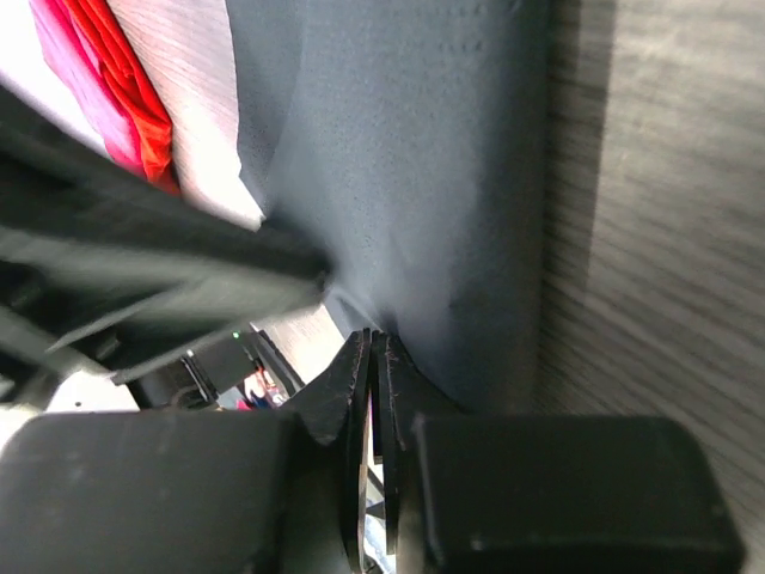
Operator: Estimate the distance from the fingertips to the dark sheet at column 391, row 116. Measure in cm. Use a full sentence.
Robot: Right now, the dark sheet at column 391, row 116 is 8.0 cm from the gripper tips.
